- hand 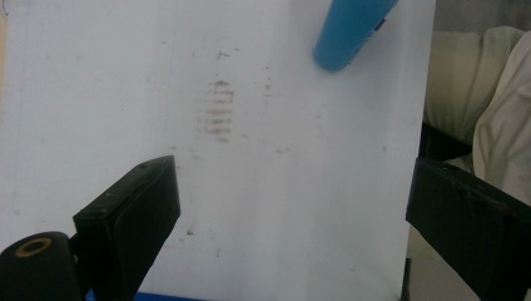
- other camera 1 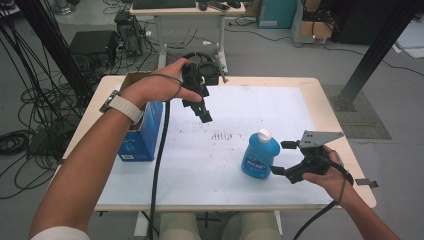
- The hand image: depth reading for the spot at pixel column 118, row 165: 329 millimeters
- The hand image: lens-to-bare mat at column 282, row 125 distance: 323 millimeters
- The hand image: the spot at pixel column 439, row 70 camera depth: 444 millimeters
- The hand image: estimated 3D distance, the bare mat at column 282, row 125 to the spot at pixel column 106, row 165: 218 millimeters
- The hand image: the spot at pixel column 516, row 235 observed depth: 59 millimeters
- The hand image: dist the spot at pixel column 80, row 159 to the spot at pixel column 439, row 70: 543 millimeters
